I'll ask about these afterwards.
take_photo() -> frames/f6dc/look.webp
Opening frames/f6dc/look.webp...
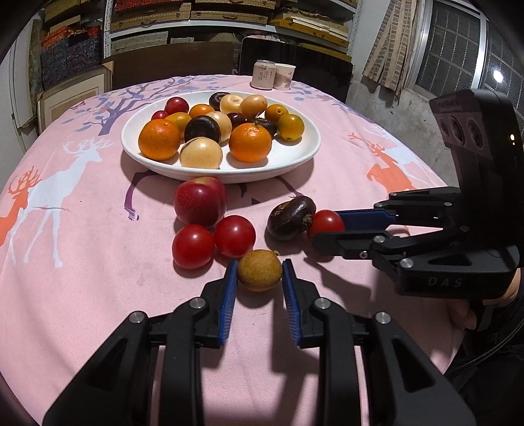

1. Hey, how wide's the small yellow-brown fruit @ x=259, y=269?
1.0 inches
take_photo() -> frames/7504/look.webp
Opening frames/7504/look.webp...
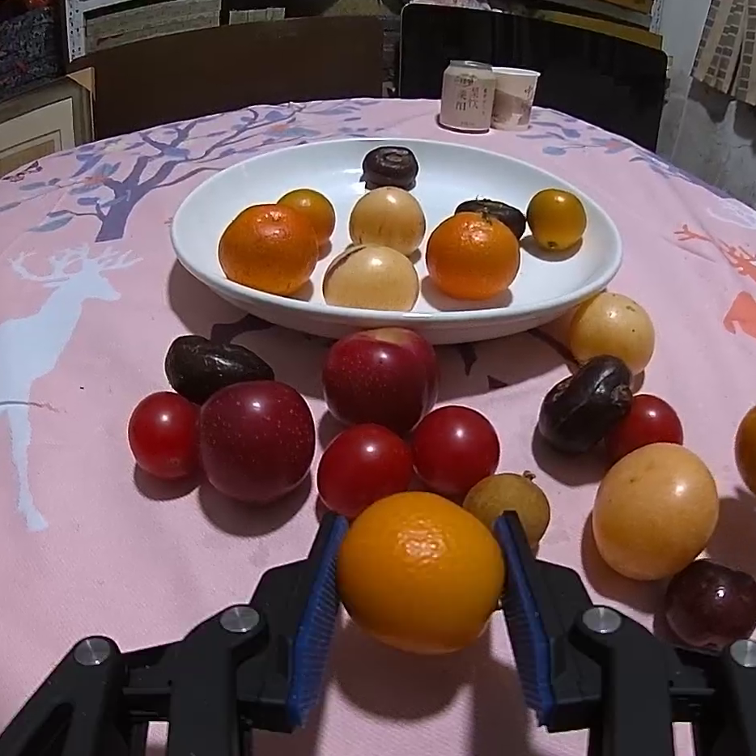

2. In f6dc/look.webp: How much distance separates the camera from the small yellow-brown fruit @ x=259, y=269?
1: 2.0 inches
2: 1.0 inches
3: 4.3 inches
3
